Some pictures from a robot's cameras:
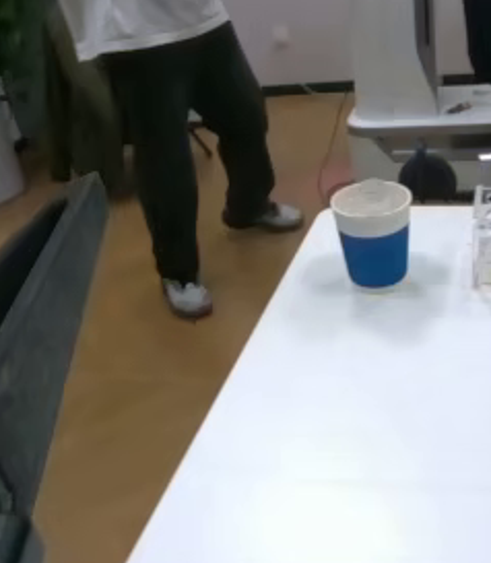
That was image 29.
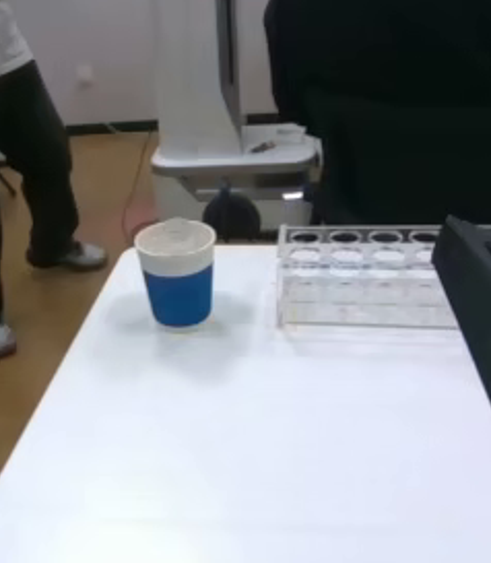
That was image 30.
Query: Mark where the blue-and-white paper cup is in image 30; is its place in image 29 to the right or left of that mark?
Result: Right.
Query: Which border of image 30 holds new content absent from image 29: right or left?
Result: Right.
